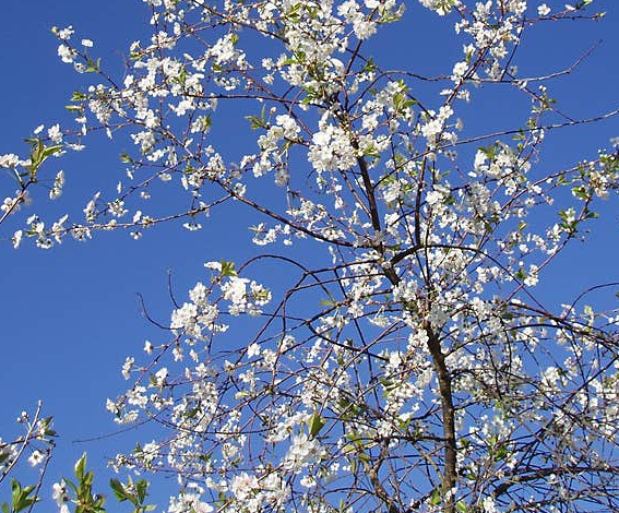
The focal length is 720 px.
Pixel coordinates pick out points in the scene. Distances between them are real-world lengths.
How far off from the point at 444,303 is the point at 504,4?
6.24 feet

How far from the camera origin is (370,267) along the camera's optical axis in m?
4.51

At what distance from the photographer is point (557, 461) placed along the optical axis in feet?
13.1

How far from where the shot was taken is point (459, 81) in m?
4.27

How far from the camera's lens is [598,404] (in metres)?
4.55

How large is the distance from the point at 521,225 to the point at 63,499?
3.19 m

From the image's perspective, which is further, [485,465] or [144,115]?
[144,115]

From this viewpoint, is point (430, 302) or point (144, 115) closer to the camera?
point (430, 302)

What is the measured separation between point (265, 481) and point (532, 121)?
2.64 m

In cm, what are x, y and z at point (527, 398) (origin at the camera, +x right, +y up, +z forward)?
(128, -83, 428)

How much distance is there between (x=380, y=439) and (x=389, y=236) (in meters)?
1.18

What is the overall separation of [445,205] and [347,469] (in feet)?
5.33

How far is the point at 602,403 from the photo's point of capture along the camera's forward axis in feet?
15.2

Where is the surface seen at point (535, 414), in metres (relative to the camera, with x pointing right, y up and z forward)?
(1.34, -0.93, 4.33)

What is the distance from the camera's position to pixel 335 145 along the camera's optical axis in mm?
3839

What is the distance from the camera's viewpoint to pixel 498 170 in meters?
4.49

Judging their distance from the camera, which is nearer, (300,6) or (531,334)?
(300,6)

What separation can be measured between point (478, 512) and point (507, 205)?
1.79 metres

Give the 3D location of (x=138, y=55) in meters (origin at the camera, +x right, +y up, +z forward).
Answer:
(-1.15, 1.35, 4.74)

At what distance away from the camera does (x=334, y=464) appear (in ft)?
13.4

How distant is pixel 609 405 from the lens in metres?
4.72
